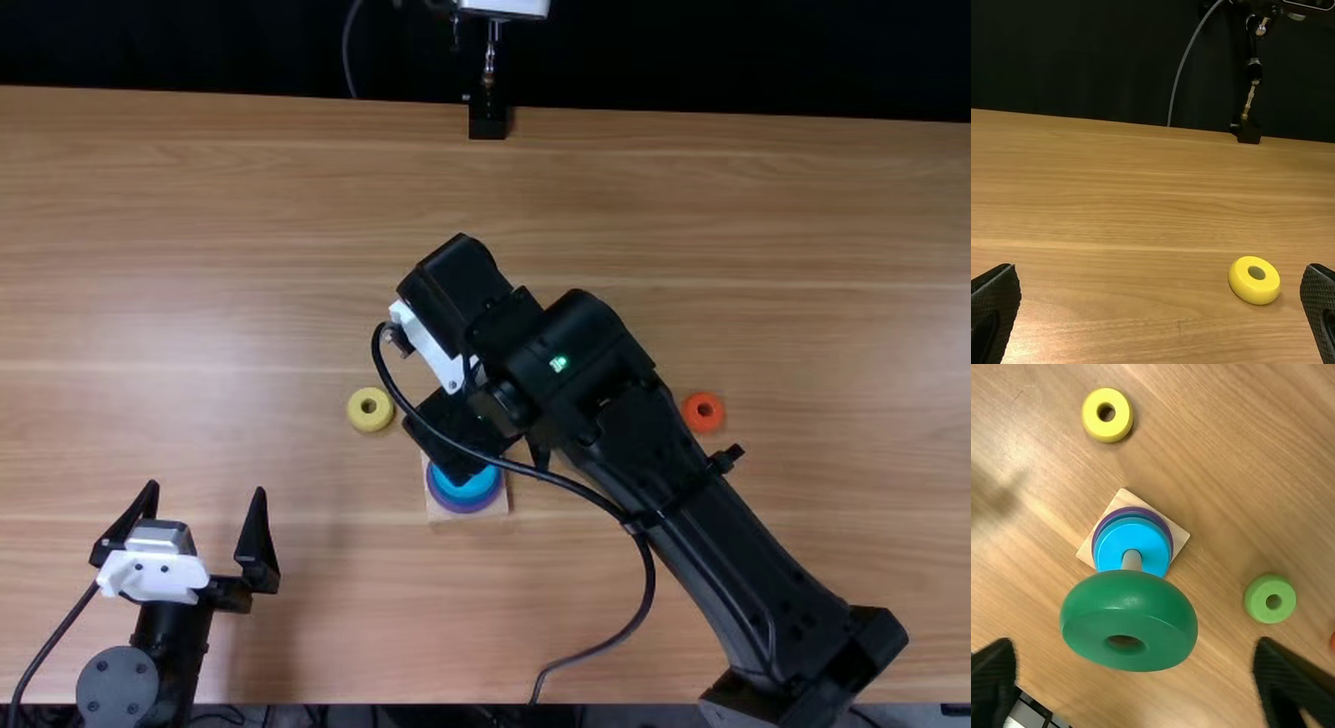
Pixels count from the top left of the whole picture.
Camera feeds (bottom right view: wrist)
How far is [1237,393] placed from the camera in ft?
0.962

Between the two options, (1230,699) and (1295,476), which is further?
(1230,699)

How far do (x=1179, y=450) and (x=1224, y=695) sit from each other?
0.287 metres

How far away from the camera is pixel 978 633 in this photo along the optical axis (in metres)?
0.316

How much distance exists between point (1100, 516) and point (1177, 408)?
132 millimetres

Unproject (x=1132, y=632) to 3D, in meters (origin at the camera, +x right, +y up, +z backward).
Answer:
(-0.008, -0.033, -0.113)

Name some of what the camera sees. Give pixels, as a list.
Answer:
- dark green ring (1130,610)
- light blue ring (1116,547)
- purple ring (1165,526)

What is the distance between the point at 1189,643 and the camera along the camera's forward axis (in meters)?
0.116

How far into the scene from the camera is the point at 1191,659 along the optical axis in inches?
13.48

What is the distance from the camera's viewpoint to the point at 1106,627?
11.2 cm

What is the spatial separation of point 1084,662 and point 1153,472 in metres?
0.225

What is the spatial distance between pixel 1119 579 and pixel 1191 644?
1.52 inches

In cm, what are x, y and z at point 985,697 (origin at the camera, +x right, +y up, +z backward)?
(-3.7, -3.4, -6.2)

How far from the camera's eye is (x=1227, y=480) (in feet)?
1.012

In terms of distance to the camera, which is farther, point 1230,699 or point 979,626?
point 1230,699

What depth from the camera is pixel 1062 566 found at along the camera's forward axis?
311 millimetres

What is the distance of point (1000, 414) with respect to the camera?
10.99 inches
